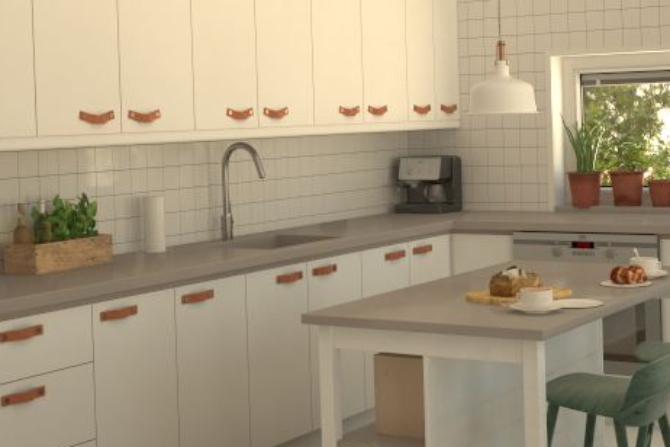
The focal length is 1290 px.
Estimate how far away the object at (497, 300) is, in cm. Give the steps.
Edge pixels: (466, 298), (571, 294)
True size ≈ 33.1 cm
Size in the image = √((571 − 466)² + (298 − 294)²) = 105 px
Distance = focal length × true size / size in the image = 1290 × 33.1 / 105 = 406.7 cm
